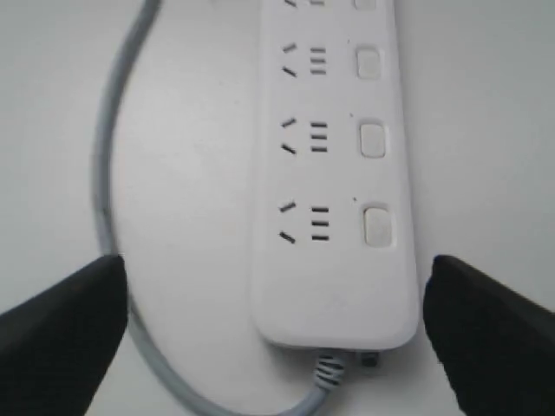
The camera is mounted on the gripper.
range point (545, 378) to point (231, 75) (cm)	21.0
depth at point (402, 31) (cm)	25.7
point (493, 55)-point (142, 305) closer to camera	point (142, 305)
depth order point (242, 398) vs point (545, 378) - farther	point (242, 398)
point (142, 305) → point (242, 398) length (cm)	6.5
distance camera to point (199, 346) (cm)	20.6
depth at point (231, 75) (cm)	24.6
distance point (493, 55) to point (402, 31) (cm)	5.4
